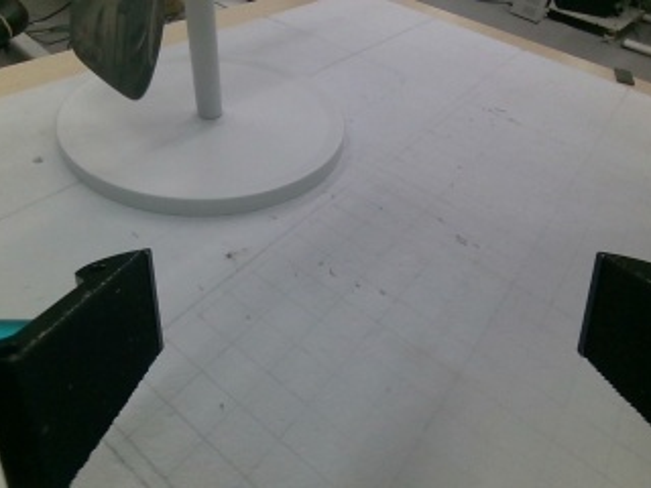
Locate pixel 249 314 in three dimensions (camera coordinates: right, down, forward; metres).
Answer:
(-0.039, 0.036, 0.227)

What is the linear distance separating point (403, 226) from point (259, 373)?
137 mm

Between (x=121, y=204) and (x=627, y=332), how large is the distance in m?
0.27

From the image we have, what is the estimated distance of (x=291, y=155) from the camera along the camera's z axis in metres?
0.31

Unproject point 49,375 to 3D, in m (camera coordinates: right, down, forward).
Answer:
(-0.040, 0.019, 0.063)

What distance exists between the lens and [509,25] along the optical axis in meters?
2.67

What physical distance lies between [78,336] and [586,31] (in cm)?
344.4

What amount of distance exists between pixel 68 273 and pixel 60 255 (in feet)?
0.05

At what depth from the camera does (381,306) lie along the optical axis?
242 mm

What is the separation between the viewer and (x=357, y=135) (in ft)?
1.18

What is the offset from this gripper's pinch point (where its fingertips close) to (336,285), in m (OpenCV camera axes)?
(-0.003, 0.016, 0.134)

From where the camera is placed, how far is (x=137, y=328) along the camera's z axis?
0.290 feet

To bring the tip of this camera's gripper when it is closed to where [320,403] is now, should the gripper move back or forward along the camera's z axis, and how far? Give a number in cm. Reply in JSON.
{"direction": "forward", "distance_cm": 8.5}

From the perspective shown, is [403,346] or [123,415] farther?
[403,346]

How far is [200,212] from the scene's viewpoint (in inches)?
10.67

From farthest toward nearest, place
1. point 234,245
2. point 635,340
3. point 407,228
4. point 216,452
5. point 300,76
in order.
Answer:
point 300,76, point 407,228, point 234,245, point 216,452, point 635,340

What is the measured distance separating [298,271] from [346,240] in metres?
0.04

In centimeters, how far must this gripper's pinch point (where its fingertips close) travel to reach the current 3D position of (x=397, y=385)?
11.5

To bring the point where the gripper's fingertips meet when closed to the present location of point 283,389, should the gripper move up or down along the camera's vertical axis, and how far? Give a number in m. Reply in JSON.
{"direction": "down", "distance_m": 0.059}

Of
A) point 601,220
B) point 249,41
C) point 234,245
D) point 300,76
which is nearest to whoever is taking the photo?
point 234,245

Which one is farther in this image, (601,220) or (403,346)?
(601,220)

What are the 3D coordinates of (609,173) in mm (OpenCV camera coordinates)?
(238, -59, 368)

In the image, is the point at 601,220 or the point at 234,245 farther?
the point at 601,220

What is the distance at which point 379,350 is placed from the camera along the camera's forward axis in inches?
8.73

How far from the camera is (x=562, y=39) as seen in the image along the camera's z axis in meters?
2.61

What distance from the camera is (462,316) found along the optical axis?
243 millimetres

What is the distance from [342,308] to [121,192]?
0.15 m
